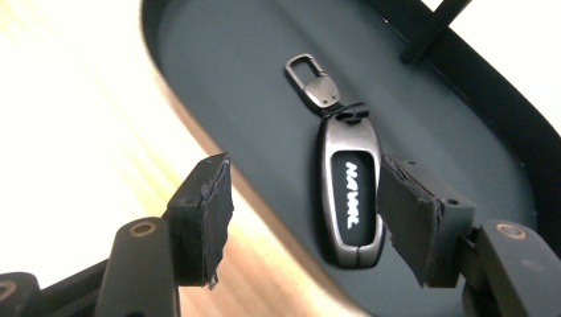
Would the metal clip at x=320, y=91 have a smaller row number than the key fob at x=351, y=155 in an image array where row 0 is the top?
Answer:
yes
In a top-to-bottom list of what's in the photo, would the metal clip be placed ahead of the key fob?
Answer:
yes
